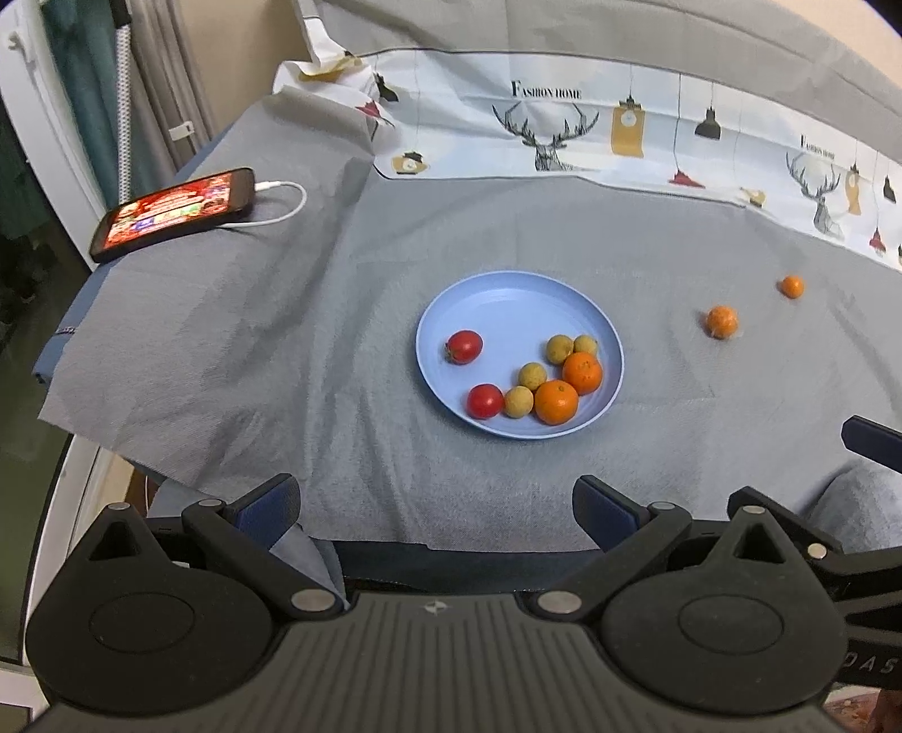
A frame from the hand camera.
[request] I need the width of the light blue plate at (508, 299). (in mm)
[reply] ~197 mm.
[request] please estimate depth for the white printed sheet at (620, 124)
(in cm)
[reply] ~59.8 cm.
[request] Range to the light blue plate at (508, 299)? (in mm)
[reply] ~435 mm.
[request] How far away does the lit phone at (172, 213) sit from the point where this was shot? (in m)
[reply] ~0.286 m.
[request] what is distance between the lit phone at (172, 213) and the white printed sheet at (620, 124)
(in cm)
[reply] ~70.4 cm.
